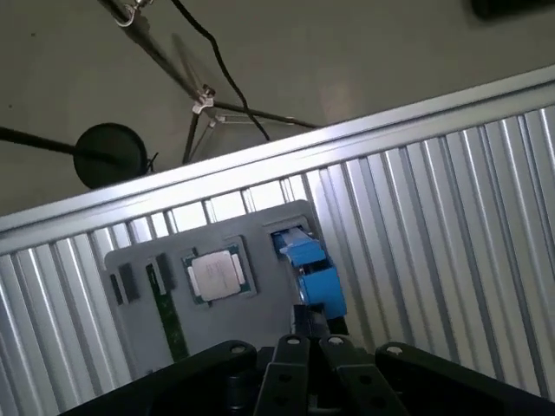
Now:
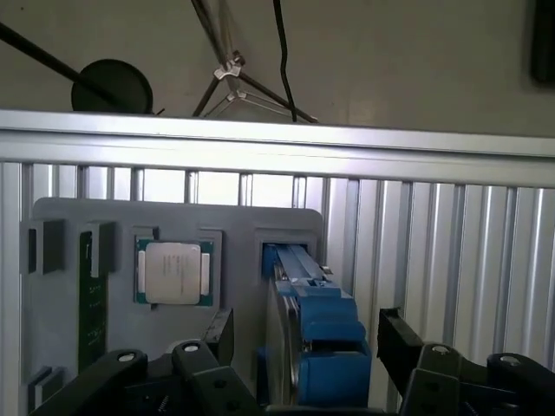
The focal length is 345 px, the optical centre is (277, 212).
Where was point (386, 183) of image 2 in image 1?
[347, 163]
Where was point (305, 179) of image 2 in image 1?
[288, 179]
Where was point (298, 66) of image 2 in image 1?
[262, 75]
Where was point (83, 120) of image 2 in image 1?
[118, 189]
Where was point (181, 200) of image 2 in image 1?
[205, 223]
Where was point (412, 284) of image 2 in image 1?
[390, 230]
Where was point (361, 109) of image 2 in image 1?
[330, 95]
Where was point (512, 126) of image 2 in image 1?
[472, 63]
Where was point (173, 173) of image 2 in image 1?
[193, 206]
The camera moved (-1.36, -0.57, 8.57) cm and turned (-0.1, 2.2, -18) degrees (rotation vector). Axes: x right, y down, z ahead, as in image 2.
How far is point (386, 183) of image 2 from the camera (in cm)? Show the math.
In image 1: (347, 163)
Lens distortion: small
Corrected for the turn = (347, 163) rotated by (0.1, -2.2, 18) degrees = (345, 185)
Parallax in x = 345 − 386 = -41 px
Pixels from centre = 345 − 277 = 68 px
Depth = (focal length × move right − pixels from centre × move ahead) / parallax = (345 × (-1.36) − 68 × 8.57) / (-41) = (-469.2 − 582.76) / (-41) = -1051.96 / (-41) = 25.7 cm
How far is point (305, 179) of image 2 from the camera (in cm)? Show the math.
In image 1: (288, 179)
Lens distortion: small
Corrected for the turn = (288, 179) rotated by (0.1, -2.2, 18) degrees = (285, 181)
Parallax in x = 285 − 305 = -20 px
Pixels from centre = 285 − 277 = 8 px
Depth = (focal length × move right − pixels from centre × move ahead) / parallax = (345 × (-1.36) − 8 × 8.57) / (-20) = (-469.2 − 68.56) / (-20) = -537.76 / (-20) = 26.9 cm
